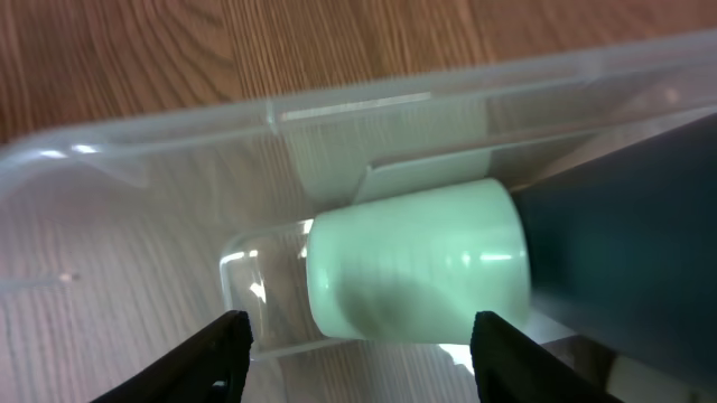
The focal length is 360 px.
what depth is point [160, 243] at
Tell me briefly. 8.2 inches, roughly.
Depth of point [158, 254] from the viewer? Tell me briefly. 8.2 inches, roughly.
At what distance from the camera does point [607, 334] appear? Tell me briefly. Approximately 5.0 inches.
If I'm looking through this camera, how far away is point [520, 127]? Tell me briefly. I'd say 4.5 inches.
